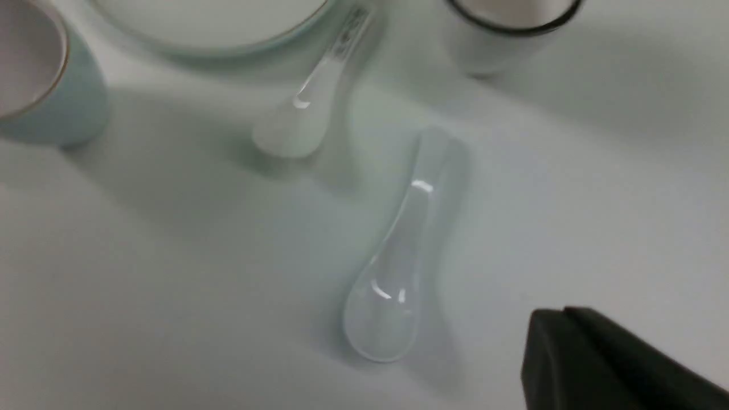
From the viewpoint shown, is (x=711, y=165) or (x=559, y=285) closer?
(x=559, y=285)

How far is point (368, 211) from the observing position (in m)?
0.318

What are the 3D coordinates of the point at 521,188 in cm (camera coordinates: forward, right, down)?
(32.6, 9.2, -1.7)

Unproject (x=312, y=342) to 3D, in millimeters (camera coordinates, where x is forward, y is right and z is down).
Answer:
(295, -35, 73)

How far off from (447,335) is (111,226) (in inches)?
8.21

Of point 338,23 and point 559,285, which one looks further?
point 338,23

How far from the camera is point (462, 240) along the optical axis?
315 millimetres

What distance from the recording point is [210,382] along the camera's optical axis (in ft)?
0.944

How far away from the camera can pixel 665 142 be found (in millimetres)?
340

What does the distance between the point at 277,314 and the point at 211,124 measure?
0.419ft

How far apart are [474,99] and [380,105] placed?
6.2cm

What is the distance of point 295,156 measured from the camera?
320 millimetres

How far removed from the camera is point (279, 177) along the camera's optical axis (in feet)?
1.053

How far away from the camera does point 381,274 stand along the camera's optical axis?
1.008 feet

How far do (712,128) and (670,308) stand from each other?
0.128m

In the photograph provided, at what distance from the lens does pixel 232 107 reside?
1.091 feet

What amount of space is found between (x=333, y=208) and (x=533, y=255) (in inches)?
4.93

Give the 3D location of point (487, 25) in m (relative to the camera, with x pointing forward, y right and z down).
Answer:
(0.267, 0.058, -0.098)

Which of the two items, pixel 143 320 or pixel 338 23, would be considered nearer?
pixel 143 320

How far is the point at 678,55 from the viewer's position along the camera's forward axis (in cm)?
36.1
